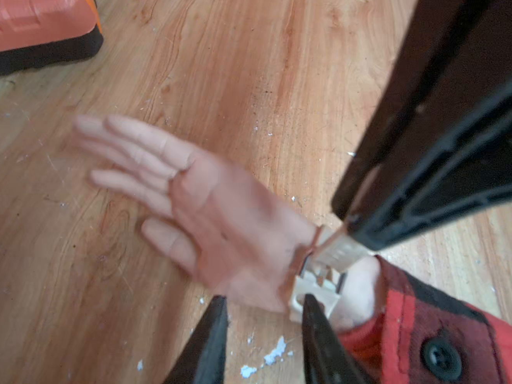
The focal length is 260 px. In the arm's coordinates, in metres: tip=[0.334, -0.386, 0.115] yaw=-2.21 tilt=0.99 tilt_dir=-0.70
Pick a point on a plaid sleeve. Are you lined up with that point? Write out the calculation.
Plaid sleeve: pixel (509, 367)
Spot straight below the gripper: (250, 312)
Offset right in the image ≈ 0.109 m
Offset up in the image ≈ -0.021 m
Image right, in the arm's axes = (cos(yaw), sin(yaw)) = (cos(-2.21), sin(-2.21)) = (-0.597, -0.803)
Image up, in the arm's axes = (-sin(yaw), cos(yaw)) = (0.803, -0.597)
Move = offset right × image right + offset up × image up = 0.109 × (-0.597, -0.803) + (-0.021) × (0.803, -0.597) = (-0.082, -0.075) m
Target = tip + move = (0.334, -0.386) + (-0.082, -0.075) = (0.252, -0.461) m
Length of the move = √((-0.082)² + (-0.075)²) = 0.111 m
Lined up (within 0.02 m)? 0.111 ≥ 0.02, so no
